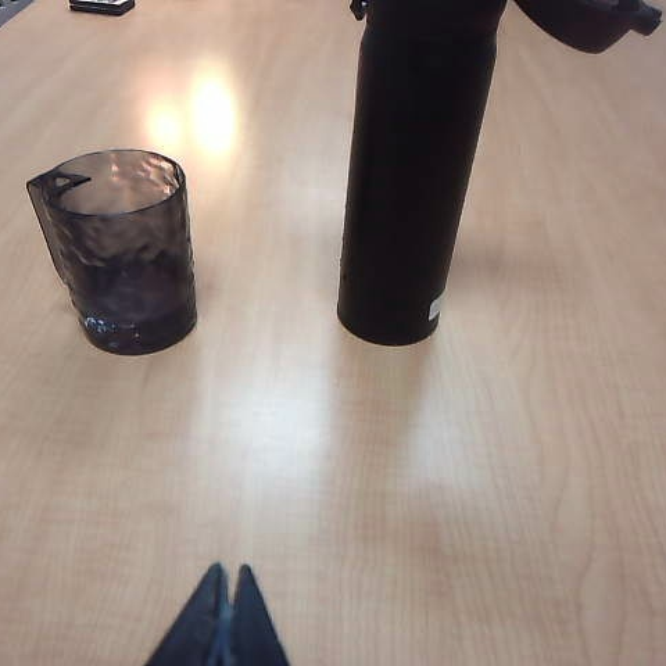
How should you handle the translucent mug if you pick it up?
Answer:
Grip it gently and keep it upright, in case there is liquid inside.
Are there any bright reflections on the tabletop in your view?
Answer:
Yes, light reflects off the tabletop in several bright patches.
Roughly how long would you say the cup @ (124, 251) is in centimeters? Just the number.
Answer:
11.9
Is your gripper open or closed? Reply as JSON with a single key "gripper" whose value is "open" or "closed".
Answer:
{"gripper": "closed"}
